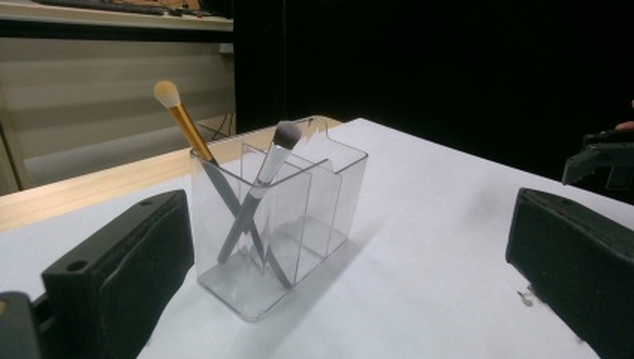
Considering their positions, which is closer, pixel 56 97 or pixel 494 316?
pixel 494 316

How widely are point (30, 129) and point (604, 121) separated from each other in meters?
1.823

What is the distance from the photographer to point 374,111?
1.282 m

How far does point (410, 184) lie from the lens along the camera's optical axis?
42.1 cm

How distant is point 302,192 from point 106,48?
1411 millimetres

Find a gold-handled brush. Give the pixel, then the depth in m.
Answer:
[184,124], 0.178 m

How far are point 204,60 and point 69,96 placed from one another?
0.614 m

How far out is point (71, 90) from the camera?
3.904 feet

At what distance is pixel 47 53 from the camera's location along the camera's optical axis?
109.4 centimetres

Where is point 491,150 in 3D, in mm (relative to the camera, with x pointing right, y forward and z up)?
(575, 1069, 97)

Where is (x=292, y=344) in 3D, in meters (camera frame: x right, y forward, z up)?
(-0.016, 0.199, -0.102)

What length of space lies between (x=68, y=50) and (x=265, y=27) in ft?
2.346

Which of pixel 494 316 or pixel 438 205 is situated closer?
pixel 494 316

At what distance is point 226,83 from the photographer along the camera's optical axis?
1773mm

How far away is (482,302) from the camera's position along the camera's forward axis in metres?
0.252

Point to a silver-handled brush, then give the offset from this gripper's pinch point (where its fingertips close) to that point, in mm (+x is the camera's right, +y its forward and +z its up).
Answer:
(271, 162), offset (-31, 39, 16)

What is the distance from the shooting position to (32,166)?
1.370 meters

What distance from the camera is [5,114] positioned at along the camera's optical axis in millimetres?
1063

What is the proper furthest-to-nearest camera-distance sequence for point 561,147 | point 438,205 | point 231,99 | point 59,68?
point 231,99 > point 59,68 > point 561,147 > point 438,205
